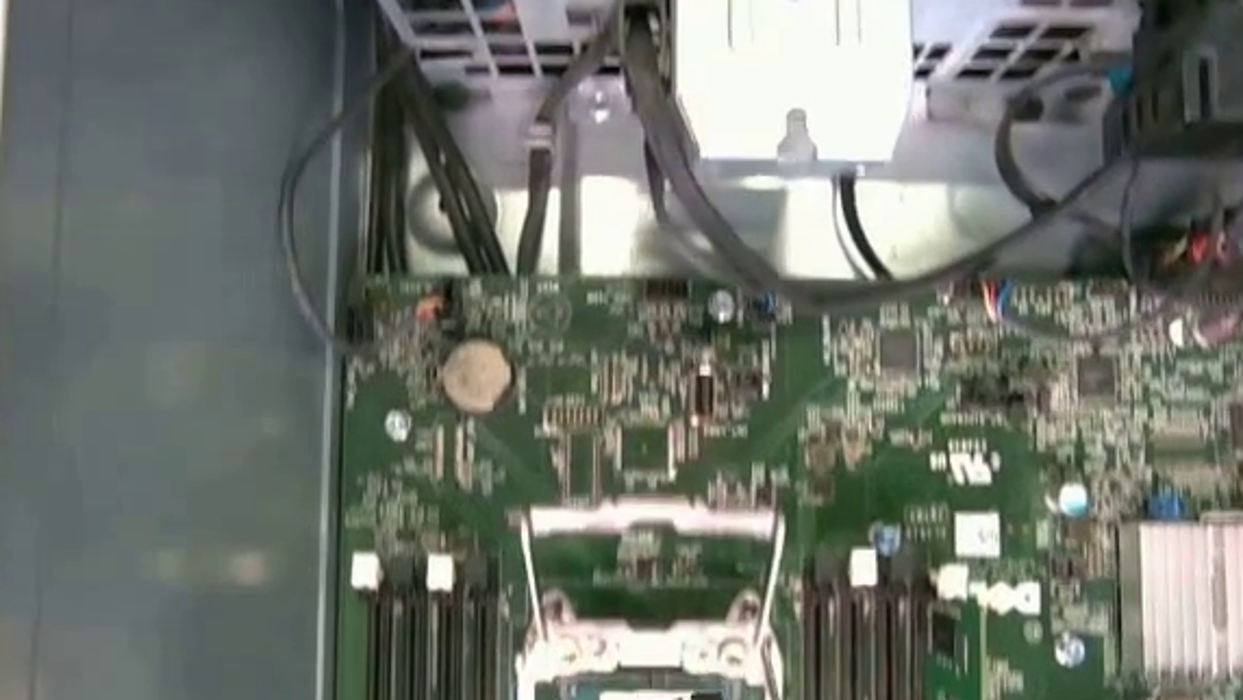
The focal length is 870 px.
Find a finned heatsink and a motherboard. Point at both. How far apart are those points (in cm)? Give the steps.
Finned heatsink: at (1211, 588), depth ~ 23.7 cm
Motherboard: at (989, 561), depth ~ 24.8 cm
Gap across the image ~ 5.8 cm
Depth gap = 24.8 - 23.7 = 1.1 cm
Straight-line distance = sqrt(gap across the image**2 + depth gap**2) = sqrt(5.8**2 + 1.1**2) = 5.9 cm
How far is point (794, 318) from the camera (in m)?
0.253
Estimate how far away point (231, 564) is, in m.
0.189
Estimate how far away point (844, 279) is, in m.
0.255
